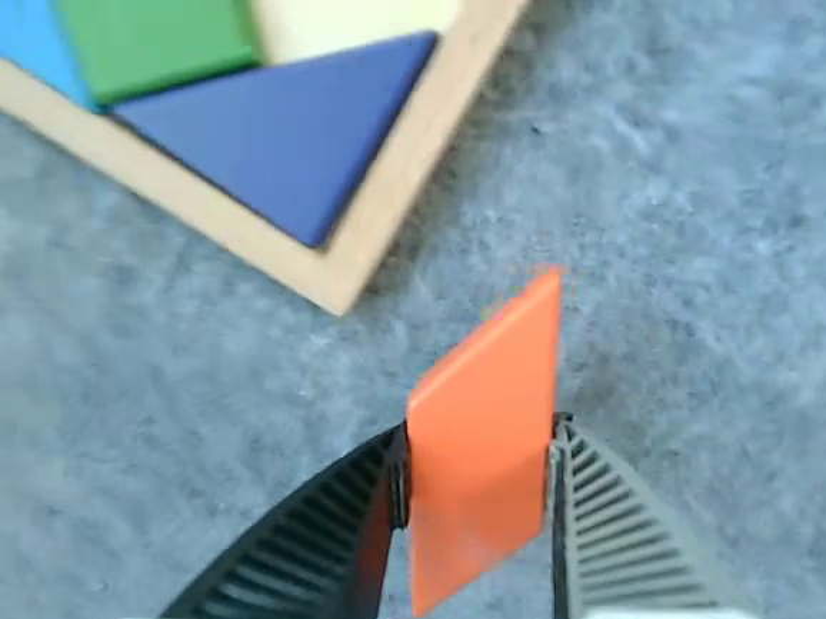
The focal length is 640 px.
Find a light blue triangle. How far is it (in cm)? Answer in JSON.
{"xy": [33, 39], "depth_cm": 12.2}
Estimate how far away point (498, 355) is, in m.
0.118
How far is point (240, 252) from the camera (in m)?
0.133
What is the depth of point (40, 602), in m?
0.191
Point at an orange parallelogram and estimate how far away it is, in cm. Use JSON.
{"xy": [480, 410], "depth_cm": 12.2}
